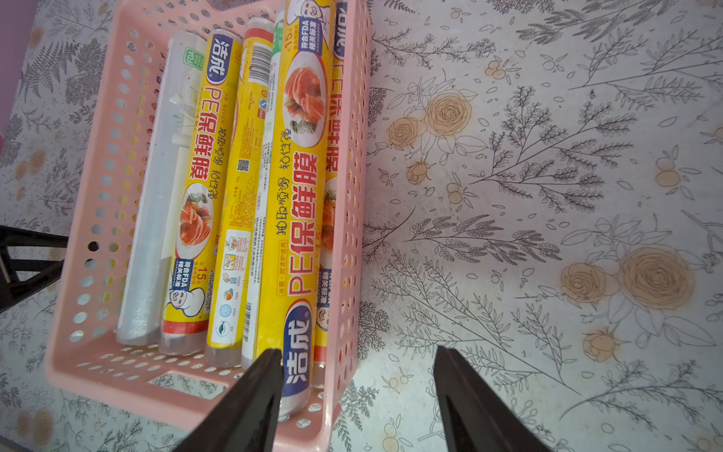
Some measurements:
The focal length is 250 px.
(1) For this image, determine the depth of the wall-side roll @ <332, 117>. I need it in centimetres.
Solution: 20cm.
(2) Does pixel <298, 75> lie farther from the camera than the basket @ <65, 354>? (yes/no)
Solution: No.
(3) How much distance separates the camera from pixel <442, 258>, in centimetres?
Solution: 21cm.
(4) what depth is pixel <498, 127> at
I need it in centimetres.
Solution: 21cm.
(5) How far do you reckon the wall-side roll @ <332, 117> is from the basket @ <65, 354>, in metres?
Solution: 0.30m.
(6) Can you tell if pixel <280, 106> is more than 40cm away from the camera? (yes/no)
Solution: No.
